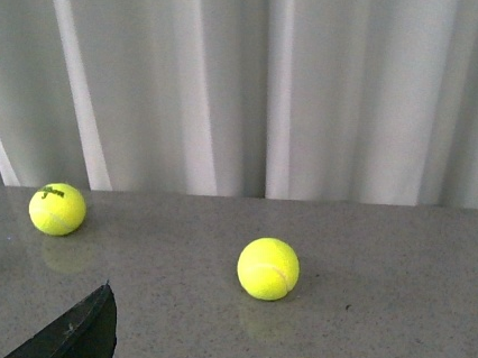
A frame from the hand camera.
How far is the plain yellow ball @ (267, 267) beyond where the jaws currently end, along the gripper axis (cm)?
29.1
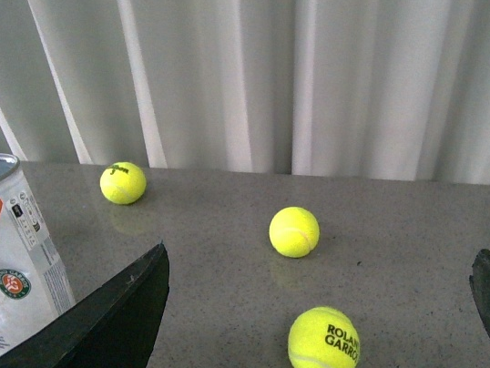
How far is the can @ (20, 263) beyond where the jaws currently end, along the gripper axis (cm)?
12.7
